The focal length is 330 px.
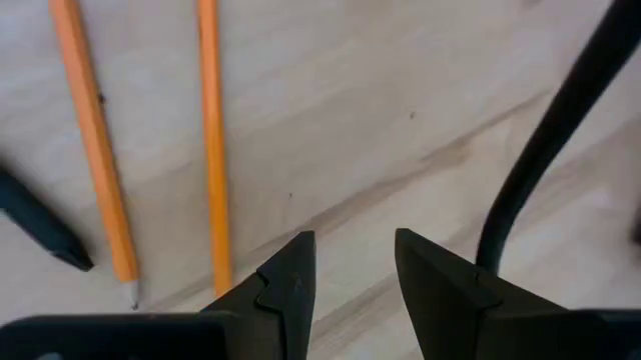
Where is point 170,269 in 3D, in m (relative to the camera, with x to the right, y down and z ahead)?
(-0.065, 0.037, 0.137)

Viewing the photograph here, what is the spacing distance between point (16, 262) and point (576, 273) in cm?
29.9

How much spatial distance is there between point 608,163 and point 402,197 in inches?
6.15

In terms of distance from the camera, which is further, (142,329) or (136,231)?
(136,231)

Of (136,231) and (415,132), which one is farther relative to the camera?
(415,132)

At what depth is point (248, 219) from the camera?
14.5cm

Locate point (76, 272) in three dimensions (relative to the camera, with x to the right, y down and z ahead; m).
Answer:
(-0.097, 0.035, 0.126)

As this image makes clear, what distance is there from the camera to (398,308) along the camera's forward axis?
0.173 meters

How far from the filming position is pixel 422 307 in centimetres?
8.4

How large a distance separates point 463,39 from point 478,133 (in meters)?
0.051

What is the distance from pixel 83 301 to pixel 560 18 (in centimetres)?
28.2

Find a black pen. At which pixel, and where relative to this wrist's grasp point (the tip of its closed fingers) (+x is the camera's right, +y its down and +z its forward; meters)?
(40,222), offset (-0.114, -0.005, 0.008)

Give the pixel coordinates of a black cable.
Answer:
(546,150)

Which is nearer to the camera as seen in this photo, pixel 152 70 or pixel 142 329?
pixel 142 329

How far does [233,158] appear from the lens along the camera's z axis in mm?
140

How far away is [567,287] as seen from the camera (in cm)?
21.2

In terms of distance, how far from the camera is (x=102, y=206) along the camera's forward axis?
0.124 metres

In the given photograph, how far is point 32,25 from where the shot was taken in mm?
115

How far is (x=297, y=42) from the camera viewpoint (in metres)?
0.144
